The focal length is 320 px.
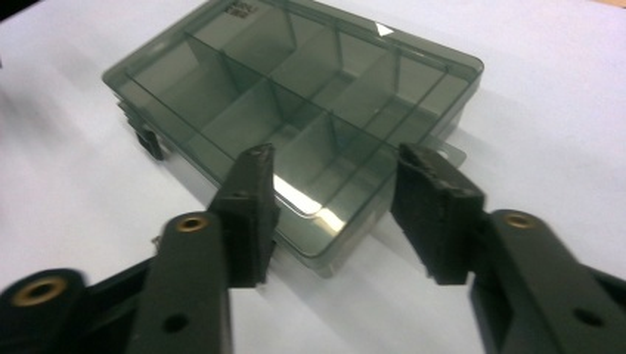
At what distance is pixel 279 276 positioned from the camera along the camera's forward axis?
0.167 metres

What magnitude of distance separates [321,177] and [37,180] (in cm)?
21.4

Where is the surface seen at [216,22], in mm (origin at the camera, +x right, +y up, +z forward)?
(-74, 118, 245)

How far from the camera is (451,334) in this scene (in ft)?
0.466

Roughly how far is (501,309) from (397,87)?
0.563 feet

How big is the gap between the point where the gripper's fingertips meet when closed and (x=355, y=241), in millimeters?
48

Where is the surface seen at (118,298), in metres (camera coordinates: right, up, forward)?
(-0.040, -0.025, 0.066)

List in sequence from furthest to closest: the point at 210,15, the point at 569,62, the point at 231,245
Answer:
the point at 210,15
the point at 569,62
the point at 231,245

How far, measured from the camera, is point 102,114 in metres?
0.266

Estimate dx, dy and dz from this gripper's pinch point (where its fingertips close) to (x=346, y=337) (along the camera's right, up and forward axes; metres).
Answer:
(0.006, -0.066, 0.033)

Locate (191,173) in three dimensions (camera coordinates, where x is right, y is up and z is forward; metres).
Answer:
(-0.081, 0.002, 0.215)

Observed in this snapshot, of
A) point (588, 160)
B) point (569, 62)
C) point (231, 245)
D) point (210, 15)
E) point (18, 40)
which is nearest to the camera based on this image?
point (231, 245)

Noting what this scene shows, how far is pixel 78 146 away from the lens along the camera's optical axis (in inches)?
9.81

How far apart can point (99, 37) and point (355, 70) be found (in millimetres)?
285

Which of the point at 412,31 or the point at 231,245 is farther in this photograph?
the point at 412,31

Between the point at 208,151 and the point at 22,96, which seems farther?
the point at 22,96

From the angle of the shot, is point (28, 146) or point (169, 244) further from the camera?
point (28, 146)

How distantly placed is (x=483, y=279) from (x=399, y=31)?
0.160 meters

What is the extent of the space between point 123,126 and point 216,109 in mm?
83

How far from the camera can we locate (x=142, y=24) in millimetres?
334

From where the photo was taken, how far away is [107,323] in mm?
60

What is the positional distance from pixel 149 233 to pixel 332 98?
0.149 m

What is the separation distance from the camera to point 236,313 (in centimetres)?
16.0

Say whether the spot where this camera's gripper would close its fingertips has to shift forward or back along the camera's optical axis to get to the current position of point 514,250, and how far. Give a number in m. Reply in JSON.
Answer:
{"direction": "back", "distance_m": 0.049}

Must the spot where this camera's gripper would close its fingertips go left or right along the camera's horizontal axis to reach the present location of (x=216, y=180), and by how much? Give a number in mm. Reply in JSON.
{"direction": "left", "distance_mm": 55}

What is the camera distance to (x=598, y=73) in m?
0.200

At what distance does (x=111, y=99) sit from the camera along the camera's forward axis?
0.900ft
